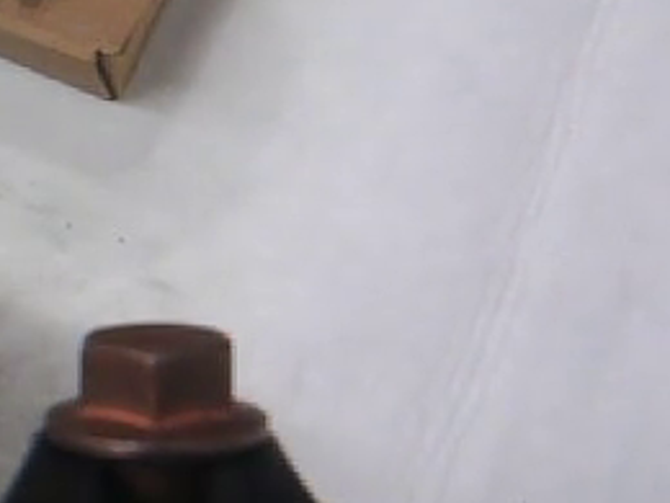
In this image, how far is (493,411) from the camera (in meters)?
0.415

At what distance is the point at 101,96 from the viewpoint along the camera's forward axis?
43.5cm

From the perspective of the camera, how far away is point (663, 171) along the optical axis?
0.439 metres

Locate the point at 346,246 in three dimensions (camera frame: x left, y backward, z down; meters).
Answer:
(-0.004, -0.427, -0.002)

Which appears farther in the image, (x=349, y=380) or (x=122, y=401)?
(x=349, y=380)

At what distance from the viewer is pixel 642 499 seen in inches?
16.15

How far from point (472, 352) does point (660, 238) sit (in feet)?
0.237

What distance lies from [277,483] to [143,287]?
32.1cm

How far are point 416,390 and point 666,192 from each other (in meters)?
0.106

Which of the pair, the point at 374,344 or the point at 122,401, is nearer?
the point at 122,401

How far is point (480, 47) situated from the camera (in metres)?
0.448

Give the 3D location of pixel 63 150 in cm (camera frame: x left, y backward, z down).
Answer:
(9.4, -43.1, -3.5)

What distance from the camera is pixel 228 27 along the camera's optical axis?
0.446 m

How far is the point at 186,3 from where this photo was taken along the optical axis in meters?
0.448

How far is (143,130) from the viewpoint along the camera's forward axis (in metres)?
0.435

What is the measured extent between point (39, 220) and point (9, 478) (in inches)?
3.39

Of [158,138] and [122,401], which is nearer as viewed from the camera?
[122,401]
